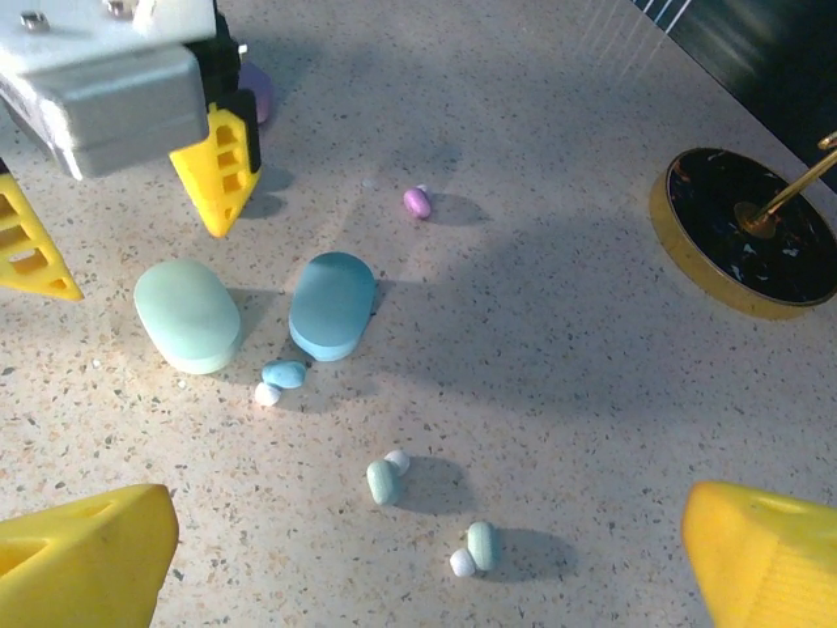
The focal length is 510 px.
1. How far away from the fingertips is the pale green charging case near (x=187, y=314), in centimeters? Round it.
19
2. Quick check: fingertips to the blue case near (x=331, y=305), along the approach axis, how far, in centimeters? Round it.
17
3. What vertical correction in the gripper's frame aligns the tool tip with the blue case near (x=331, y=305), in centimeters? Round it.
4 down
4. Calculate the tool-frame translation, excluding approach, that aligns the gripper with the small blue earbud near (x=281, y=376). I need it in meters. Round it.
0.07 to the left, 0.06 down
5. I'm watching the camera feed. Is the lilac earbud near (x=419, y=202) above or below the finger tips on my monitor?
above
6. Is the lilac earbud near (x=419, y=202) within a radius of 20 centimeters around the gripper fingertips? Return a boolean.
false
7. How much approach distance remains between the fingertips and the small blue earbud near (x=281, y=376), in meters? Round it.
0.14
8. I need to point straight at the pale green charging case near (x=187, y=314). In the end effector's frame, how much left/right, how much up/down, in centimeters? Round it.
11 to the left, 3 down
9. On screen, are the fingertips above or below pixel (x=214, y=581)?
above
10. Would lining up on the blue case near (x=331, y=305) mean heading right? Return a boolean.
false
